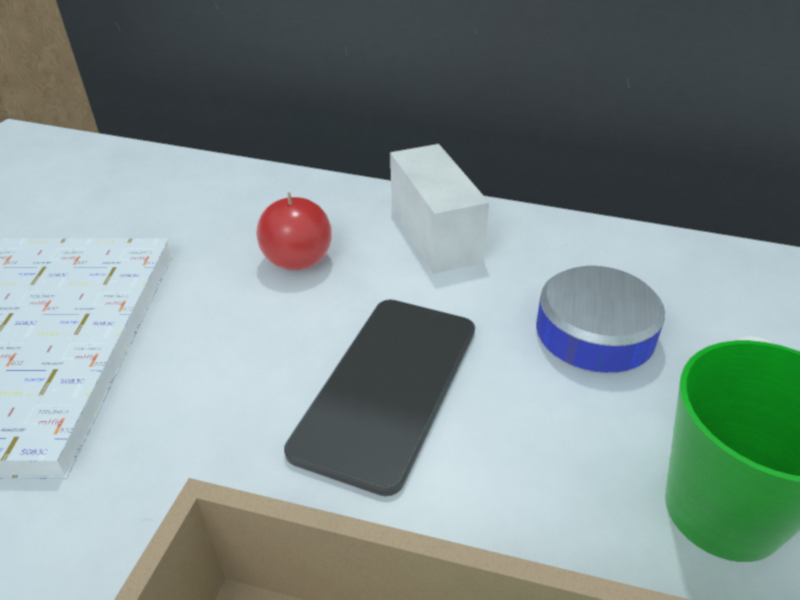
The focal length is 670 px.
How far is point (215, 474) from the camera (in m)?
0.40
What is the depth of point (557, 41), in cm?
66.7
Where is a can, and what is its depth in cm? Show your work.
Pixel: (599, 319)
Endpoints: (540, 300), (658, 338)
Size in the image = sqrt((658 - 540)**2 + (338 - 300)**2) = 124 px
Real size ~ 8.1 cm
Depth = focal length * real size / size in the image = 670 * 8.1 / 124 = 43.8 cm
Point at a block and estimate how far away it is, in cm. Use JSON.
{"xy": [439, 208], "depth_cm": 51.6}
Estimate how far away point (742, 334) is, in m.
0.49
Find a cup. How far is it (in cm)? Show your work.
Pixel: (752, 424)
Endpoints: (732, 341), (732, 560)
Size in the image = 560 - 341 = 219 px
Real size ~ 11.4 cm
Depth = focal length * real size / size in the image = 670 * 11.4 / 219 = 34.9 cm
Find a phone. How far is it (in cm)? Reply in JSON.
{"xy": [382, 398], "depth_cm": 43.3}
